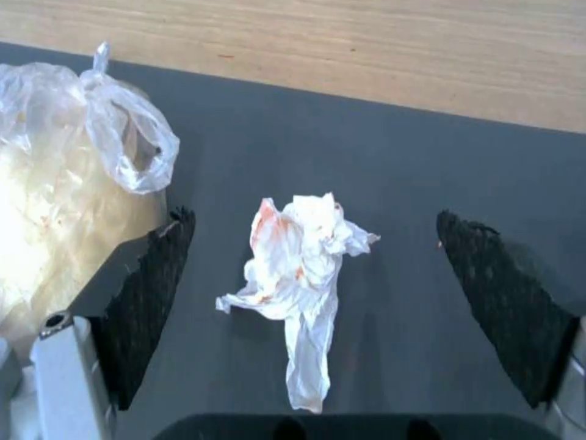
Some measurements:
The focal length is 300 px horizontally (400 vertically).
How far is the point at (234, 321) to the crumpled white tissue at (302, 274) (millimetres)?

about 40 millimetres

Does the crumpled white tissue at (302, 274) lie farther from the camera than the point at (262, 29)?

no

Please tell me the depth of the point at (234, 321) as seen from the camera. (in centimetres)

about 14 centimetres

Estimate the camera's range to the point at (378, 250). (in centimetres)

about 17 centimetres

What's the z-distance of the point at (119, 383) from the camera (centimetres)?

about 8 centimetres

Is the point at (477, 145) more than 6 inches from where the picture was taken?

yes

